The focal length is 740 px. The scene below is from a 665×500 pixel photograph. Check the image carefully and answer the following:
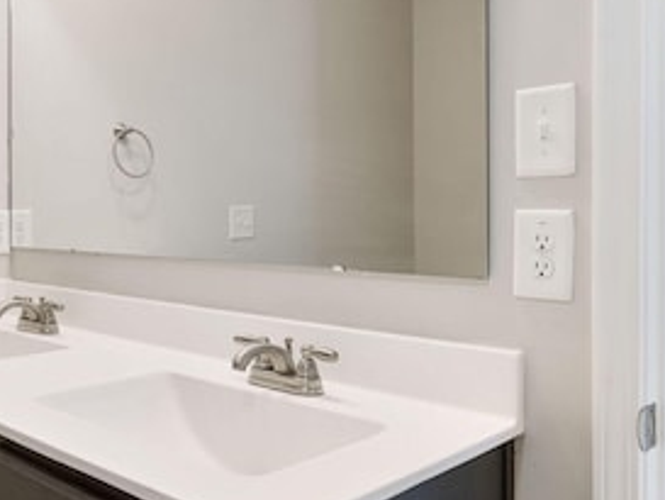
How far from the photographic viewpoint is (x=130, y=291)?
5.63 ft

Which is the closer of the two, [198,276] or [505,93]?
[505,93]

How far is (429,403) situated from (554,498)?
205 mm

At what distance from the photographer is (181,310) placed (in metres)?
1.55

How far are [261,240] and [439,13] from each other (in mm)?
551

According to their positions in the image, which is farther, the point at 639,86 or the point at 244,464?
the point at 244,464

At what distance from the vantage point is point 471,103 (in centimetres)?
118

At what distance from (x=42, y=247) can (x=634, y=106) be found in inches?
59.5

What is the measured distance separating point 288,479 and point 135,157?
1092 millimetres

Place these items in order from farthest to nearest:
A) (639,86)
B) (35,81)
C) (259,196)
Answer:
(35,81) → (259,196) → (639,86)

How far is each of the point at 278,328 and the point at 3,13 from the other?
1293 mm

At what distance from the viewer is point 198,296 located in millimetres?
1567

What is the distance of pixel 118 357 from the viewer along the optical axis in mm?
1496

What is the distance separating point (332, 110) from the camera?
4.63 feet

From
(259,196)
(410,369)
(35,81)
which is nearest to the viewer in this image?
(410,369)

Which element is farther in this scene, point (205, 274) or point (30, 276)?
point (30, 276)

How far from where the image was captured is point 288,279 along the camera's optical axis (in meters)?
1.41

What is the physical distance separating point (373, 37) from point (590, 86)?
1.41ft

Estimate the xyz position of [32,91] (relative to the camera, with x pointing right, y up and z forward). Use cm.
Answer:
(-83, 44, 192)

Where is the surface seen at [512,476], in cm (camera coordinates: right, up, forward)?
(25, -32, 115)

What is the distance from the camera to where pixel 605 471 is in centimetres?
105

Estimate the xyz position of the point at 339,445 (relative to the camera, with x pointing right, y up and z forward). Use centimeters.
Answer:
(0, -29, 114)

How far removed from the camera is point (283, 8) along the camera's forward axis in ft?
4.86
